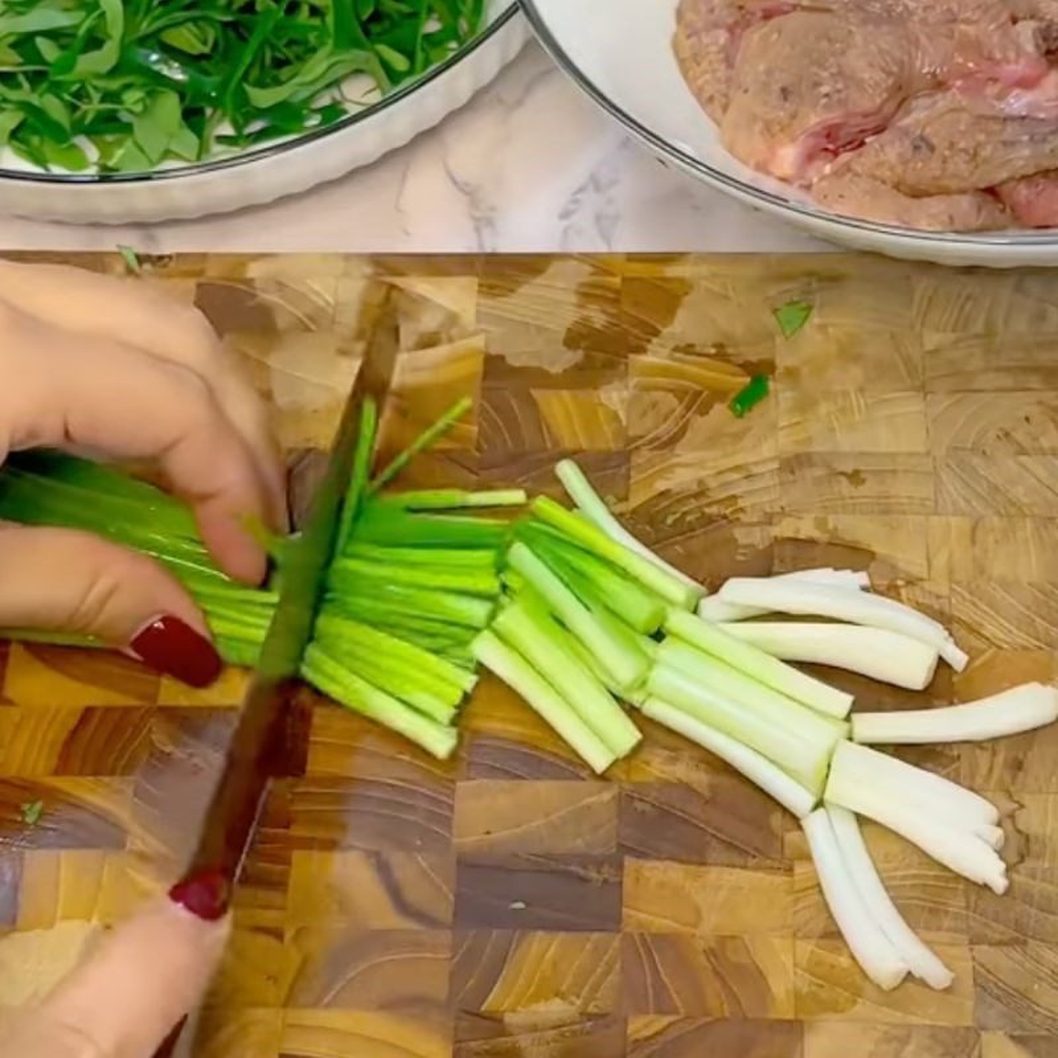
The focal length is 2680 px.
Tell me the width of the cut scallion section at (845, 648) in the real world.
0.3in
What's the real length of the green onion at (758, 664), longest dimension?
I'd say 1.5in.
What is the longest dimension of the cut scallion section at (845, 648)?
I'd say 1.6in.
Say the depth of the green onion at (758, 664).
It's about 19.8in away.
